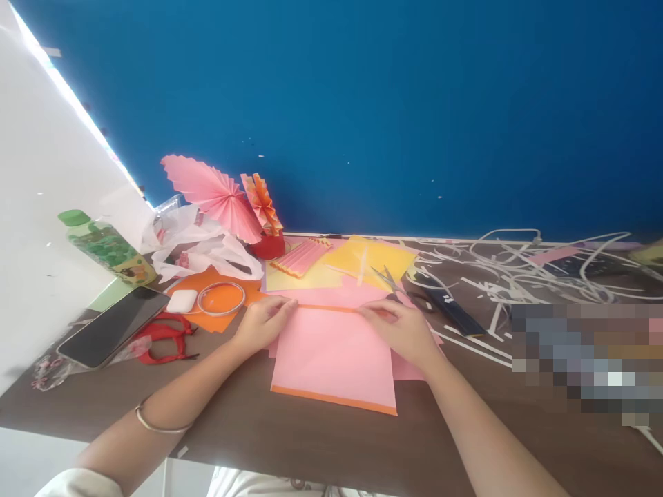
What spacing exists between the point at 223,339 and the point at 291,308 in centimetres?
13.7

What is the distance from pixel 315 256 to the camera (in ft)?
1.601

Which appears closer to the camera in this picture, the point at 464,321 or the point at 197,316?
the point at 197,316

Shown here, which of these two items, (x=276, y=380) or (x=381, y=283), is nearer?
(x=276, y=380)

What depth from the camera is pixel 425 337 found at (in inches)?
11.68

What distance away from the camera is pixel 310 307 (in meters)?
0.319

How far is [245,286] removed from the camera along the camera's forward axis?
400 millimetres

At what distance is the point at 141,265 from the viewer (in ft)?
1.106

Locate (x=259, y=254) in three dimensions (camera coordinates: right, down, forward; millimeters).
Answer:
(-156, 17, 460)

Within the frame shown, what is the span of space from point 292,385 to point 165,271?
291 mm

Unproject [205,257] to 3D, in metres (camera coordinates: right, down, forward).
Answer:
(-0.227, 0.023, 0.362)

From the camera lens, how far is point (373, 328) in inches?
12.54

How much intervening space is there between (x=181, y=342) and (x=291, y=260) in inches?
10.73

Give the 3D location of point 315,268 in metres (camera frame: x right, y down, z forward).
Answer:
(-0.034, 0.055, 0.463)

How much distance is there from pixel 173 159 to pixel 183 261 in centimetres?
23.6

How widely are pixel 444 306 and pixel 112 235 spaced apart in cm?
56.3

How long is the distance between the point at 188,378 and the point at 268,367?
10.4cm

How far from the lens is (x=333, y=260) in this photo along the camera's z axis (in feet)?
1.597

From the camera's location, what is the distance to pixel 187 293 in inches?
14.03

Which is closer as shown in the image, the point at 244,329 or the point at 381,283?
the point at 244,329

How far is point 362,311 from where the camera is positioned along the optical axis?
0.326m
